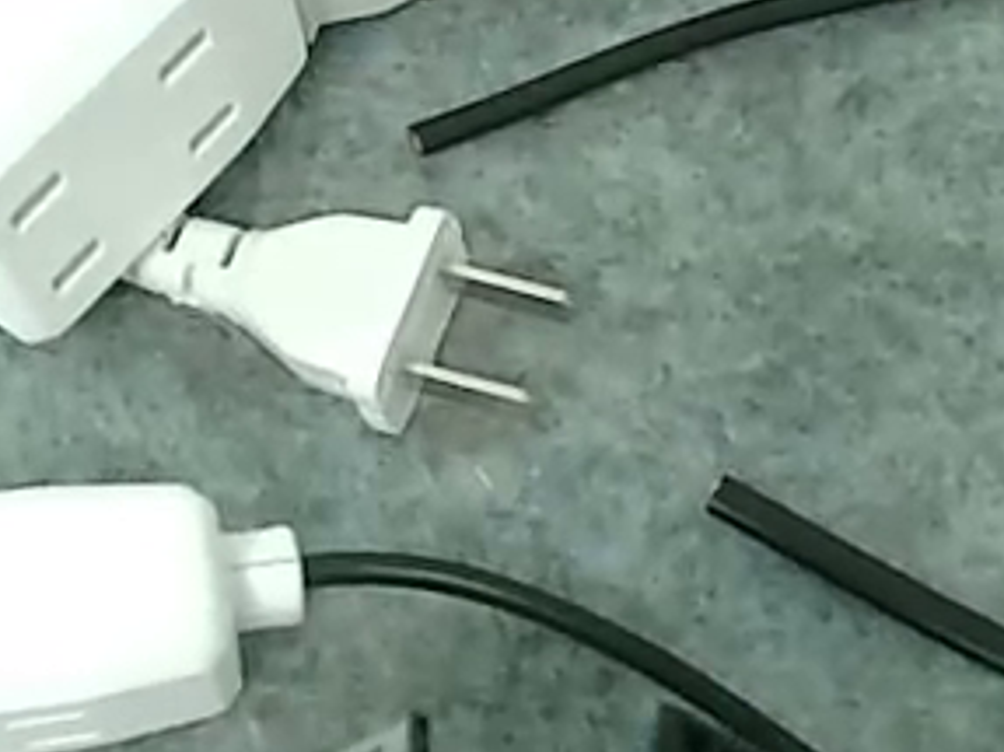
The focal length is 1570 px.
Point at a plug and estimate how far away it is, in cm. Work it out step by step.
Pixel: (348, 299)
Endpoints: (304, 378), (401, 220)
Apparent span = √((401 − 304)² + (378 − 220)²) = 185 px
Real span ≈ 2.1 cm
Depth = focal length × real span ÷ apparent span = 1570 × 2.1 ÷ 185 = 17.8 cm
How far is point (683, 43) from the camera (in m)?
0.200
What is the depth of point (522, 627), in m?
0.178
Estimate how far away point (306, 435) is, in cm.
18.4
